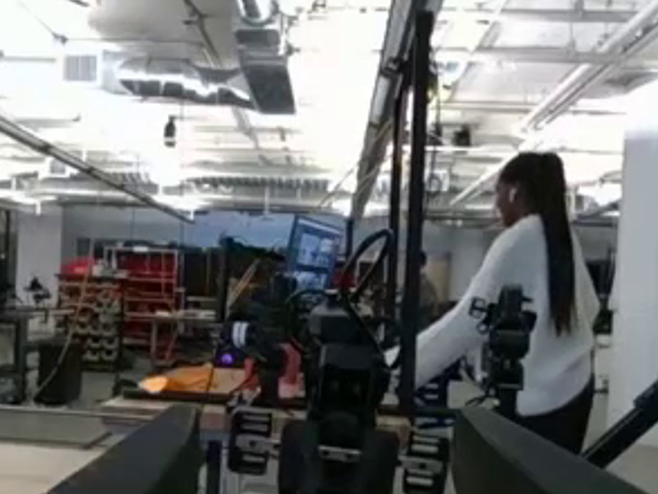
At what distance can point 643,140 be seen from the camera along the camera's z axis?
4399 mm

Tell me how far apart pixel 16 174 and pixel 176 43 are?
1556 millimetres

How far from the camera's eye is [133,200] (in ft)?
16.995

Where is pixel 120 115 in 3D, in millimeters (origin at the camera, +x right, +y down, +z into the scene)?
(-1479, -920, 5133)

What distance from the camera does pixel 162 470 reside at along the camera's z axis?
7.7 cm

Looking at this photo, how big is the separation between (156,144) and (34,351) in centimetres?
167.5

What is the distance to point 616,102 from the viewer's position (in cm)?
483.2

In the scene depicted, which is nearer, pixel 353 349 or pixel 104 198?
pixel 353 349

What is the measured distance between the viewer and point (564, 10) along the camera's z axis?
13.240ft

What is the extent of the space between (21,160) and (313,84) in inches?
84.51

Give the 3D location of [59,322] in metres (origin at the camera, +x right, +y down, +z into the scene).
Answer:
(-1.867, 0.519, 4.880)

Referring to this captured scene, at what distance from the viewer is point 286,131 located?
5.171 meters

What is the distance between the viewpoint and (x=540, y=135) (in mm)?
5121

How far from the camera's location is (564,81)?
468.0 cm

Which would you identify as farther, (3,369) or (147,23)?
(3,369)

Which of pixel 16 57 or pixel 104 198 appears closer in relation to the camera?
pixel 16 57

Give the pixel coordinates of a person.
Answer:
[564,369]

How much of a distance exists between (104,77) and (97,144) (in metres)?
0.637
